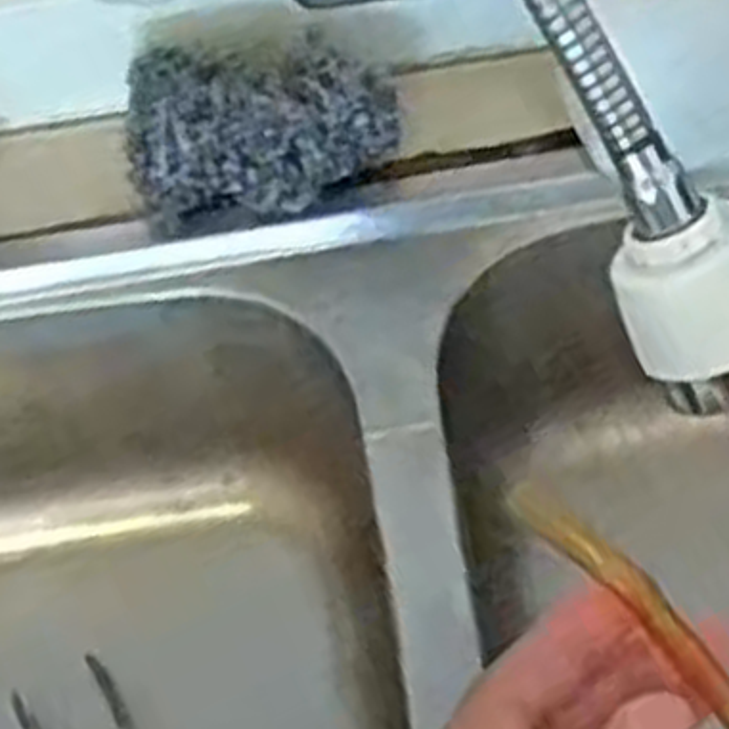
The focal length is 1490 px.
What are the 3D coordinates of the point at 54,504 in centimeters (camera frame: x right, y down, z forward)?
(-16.3, 7.3, 81.6)

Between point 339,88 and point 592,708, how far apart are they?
0.370 meters

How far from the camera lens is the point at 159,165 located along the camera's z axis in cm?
64.5

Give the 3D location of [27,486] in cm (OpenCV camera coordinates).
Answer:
(-17.6, 6.4, 81.0)

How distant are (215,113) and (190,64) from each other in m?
0.025

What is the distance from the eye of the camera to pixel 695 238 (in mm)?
392

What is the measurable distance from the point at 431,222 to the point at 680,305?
29.2 cm

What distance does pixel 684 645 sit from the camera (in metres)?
0.326

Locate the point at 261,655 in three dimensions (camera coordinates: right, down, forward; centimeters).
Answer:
(-5.3, 15.2, 80.1)

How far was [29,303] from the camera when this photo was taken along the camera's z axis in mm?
691

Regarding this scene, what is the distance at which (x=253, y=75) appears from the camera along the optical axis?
638mm

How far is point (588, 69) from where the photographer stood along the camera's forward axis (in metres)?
0.382

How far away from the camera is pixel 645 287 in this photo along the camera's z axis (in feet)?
1.320

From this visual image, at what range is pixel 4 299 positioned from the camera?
0.701 metres

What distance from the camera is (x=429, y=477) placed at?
2.029ft
